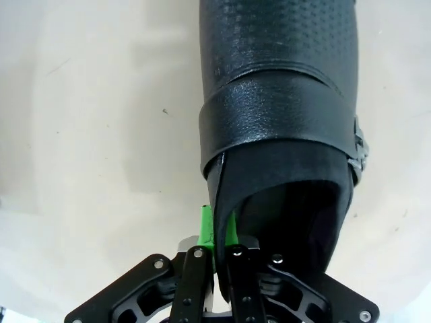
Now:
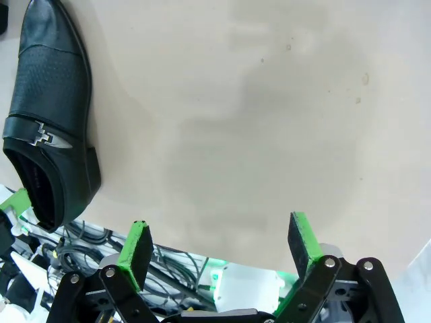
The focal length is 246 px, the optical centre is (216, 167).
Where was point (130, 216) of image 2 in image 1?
out of view
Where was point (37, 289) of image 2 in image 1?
out of view
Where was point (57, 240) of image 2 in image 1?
out of view
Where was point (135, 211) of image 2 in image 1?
out of view
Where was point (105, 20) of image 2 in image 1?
[161, 216]
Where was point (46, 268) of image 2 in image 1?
out of view
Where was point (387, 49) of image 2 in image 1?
[423, 186]
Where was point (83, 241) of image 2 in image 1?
out of view
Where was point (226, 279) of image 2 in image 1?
out of view
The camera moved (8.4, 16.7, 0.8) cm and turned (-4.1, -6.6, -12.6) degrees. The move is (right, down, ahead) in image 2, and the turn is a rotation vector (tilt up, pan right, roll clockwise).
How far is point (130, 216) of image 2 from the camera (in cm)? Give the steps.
In image 1: out of view, so can't triangulate
Depth by eye: about 33.3 cm
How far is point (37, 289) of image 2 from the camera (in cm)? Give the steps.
In image 1: out of view, so can't triangulate
Depth by eye: about 88.9 cm
